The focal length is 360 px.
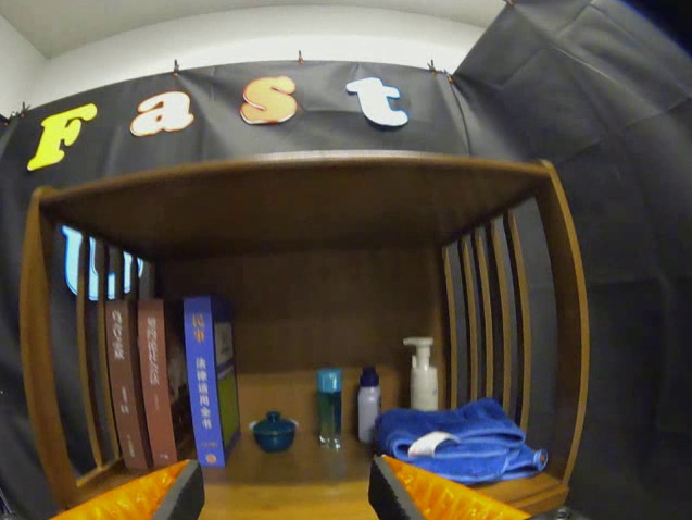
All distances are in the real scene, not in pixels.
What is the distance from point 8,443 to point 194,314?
112.5cm

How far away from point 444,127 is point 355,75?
1.416 ft

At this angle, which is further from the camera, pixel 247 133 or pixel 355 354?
pixel 247 133

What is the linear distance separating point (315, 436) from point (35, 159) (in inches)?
57.39

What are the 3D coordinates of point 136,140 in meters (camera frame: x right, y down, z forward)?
(-0.701, -0.519, 1.038)

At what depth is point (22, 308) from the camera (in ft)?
0.758

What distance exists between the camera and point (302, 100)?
1.200 meters

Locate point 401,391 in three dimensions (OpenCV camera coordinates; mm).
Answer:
(107, 264, 595)

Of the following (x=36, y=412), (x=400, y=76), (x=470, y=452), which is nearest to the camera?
(x=36, y=412)

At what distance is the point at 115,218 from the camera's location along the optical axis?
350mm

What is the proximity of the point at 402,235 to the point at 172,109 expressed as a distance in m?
1.077

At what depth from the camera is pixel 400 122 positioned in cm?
123.9

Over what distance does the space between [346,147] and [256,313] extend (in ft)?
2.617

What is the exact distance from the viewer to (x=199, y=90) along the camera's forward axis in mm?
1154

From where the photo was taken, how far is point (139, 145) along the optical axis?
3.394 feet

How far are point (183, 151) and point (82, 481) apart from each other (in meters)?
1.106

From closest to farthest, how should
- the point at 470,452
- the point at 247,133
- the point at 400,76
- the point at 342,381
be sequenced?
1. the point at 470,452
2. the point at 342,381
3. the point at 247,133
4. the point at 400,76

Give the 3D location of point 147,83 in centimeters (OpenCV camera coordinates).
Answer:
(-75.6, -89.4, 113.9)

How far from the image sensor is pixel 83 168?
967 millimetres

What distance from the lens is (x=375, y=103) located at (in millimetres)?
1249

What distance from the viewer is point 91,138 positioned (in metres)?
1.009

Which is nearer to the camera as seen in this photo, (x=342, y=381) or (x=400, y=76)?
(x=342, y=381)
